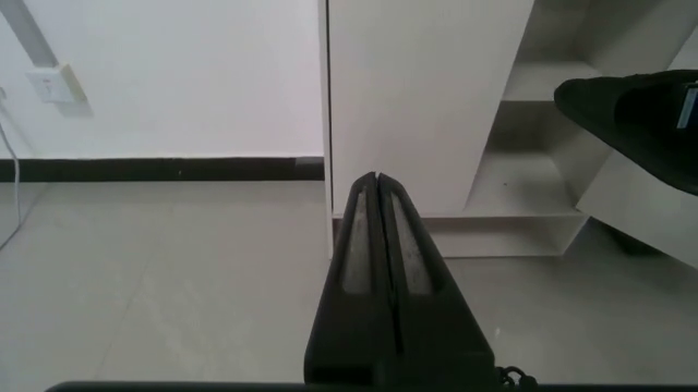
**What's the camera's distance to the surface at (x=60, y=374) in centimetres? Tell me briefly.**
About 53.0 centimeters.

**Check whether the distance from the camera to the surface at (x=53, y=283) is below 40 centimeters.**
No

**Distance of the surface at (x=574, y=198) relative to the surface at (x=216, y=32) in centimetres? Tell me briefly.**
roughly 69.0 centimeters

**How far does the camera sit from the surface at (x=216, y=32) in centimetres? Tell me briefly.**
Looks like 62.1 centimeters.

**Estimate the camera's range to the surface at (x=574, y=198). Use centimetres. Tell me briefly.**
Estimated at 61.6 centimeters.

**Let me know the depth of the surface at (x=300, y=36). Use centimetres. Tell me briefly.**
Depth: 62.9 centimeters.

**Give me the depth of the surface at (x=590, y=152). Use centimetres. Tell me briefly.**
The depth is 57.4 centimeters.

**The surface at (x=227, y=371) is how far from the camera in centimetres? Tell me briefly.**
I'd say 53.5 centimeters.

